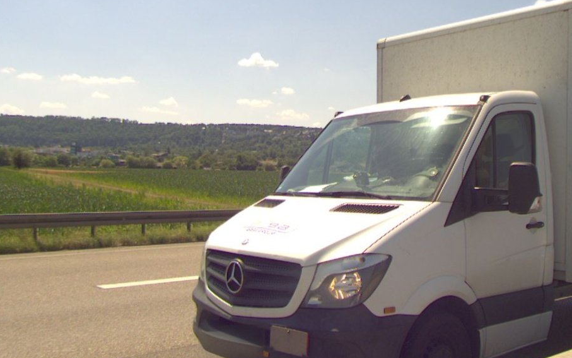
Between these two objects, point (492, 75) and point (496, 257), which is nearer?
point (496, 257)

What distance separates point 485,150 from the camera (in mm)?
4480

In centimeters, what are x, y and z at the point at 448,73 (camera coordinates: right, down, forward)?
(166, -103, 632)

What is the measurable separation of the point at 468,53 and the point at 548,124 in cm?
125

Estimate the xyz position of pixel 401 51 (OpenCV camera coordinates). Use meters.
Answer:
(1.24, -1.31, 6.65)

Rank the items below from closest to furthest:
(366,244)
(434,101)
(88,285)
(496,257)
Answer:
(366,244)
(496,257)
(434,101)
(88,285)

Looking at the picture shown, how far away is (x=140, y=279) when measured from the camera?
9.78 metres

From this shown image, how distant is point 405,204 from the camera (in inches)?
172

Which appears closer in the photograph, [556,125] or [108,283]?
[556,125]

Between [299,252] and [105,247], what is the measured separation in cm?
1068

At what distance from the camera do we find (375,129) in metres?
5.60

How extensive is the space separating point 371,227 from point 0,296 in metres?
6.04

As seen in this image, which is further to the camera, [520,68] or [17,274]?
[17,274]

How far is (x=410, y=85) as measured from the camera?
22.0ft

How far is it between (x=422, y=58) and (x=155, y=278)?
18.1 ft

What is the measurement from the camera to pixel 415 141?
6.27 meters

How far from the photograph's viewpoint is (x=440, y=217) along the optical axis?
4.14m

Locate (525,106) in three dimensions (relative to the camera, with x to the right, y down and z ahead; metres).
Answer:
(1.87, -0.54, 4.85)

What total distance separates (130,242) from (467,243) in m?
11.9

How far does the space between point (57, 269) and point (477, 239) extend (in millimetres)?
8351

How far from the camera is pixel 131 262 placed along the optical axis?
1155 centimetres

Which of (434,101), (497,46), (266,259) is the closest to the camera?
(266,259)

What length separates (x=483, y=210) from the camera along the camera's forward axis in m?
4.31
